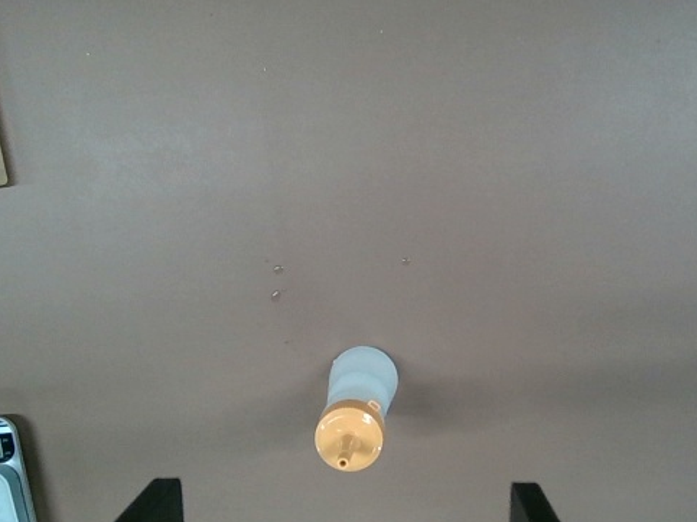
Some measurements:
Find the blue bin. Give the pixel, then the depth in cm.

I can't spot any blue bin.

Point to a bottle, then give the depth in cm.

column 354, row 426, 41.7 centimeters

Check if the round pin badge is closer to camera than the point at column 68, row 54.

I can't see the round pin badge here.

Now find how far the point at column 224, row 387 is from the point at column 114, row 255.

17.7 centimeters

